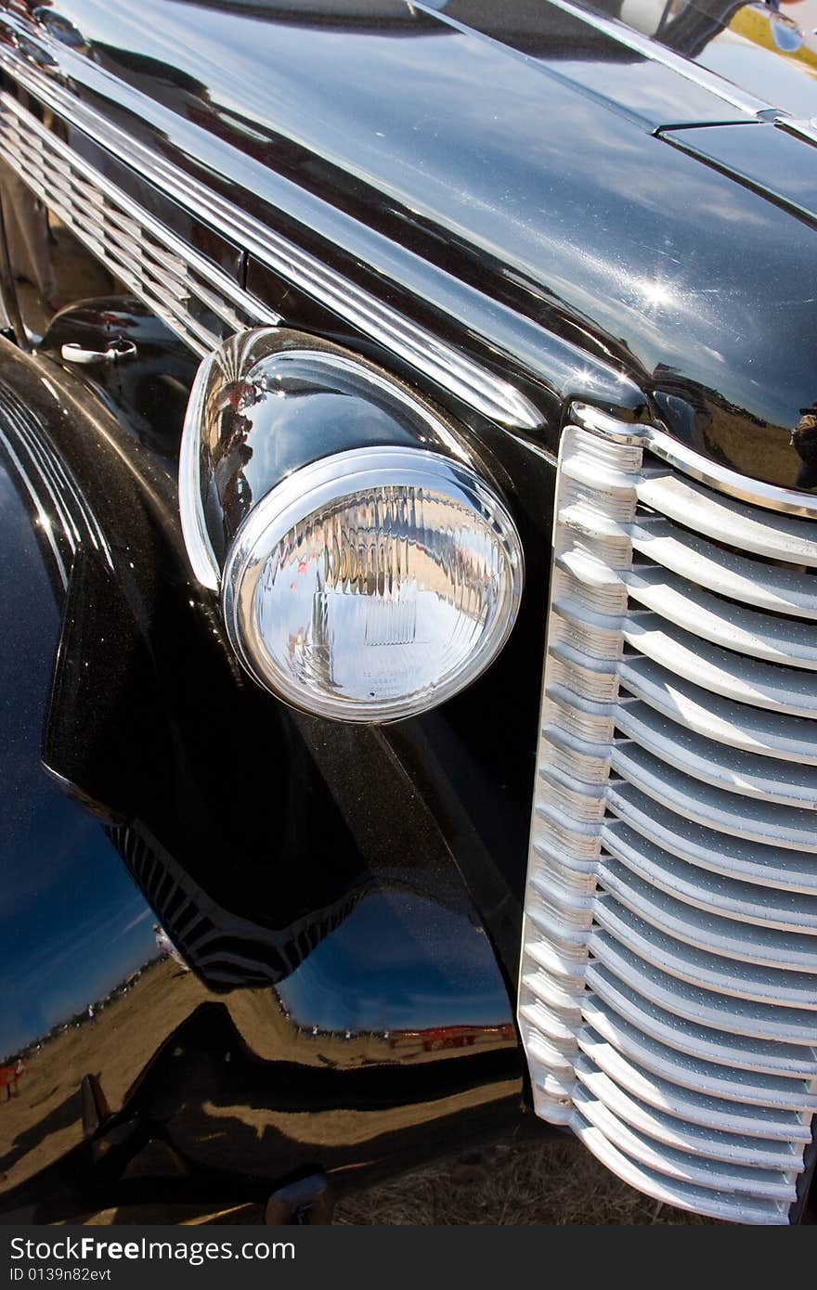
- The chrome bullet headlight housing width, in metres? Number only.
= 0.21
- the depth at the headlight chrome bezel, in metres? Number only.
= 1.34
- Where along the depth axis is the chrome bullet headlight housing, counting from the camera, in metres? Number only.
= 1.35
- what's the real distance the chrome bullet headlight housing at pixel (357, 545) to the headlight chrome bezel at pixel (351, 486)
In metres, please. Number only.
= 0.04
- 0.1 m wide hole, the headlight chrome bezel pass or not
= Nope.
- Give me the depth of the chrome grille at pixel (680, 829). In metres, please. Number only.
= 1.43
